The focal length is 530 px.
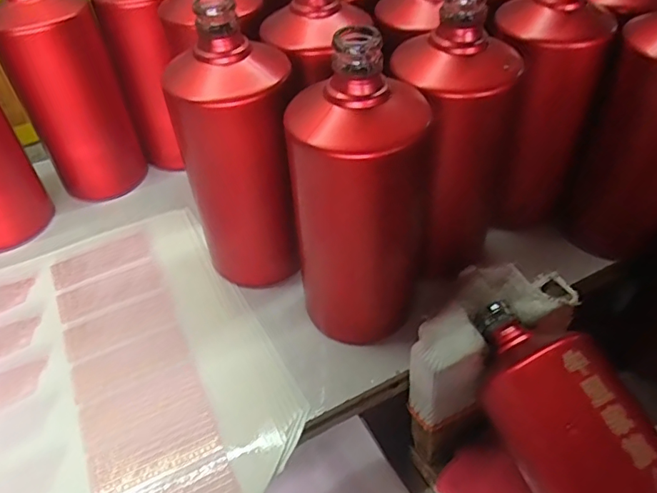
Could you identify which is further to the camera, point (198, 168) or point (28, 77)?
point (28, 77)

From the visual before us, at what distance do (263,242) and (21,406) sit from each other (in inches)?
7.70

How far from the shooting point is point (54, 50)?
0.428m

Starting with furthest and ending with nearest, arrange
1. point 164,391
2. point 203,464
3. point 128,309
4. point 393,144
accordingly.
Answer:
1. point 128,309
2. point 164,391
3. point 203,464
4. point 393,144

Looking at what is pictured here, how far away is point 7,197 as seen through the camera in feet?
1.492

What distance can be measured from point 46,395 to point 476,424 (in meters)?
0.299

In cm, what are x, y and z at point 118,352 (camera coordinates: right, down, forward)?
(-15.0, 7.6, 38.2)

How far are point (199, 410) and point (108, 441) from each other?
2.32 inches

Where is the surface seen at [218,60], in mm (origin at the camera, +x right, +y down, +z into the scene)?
(-66, -112, 320)

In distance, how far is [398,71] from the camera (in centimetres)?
33.0

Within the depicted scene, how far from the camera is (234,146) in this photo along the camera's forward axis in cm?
34.7

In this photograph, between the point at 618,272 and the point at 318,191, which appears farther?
the point at 618,272

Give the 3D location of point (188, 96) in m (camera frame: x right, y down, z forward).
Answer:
(-0.085, -0.091, 0.324)

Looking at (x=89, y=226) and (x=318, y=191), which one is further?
(x=89, y=226)

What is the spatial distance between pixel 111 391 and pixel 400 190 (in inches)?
9.30

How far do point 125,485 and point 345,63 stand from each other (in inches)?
10.81

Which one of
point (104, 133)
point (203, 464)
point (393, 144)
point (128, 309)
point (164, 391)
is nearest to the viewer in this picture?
point (393, 144)

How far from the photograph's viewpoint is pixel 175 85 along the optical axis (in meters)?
0.323

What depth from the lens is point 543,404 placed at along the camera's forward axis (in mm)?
304

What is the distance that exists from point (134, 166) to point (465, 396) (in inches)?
14.59

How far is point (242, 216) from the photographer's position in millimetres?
387

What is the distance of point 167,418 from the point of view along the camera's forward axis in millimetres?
347

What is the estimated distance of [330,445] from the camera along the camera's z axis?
435 mm
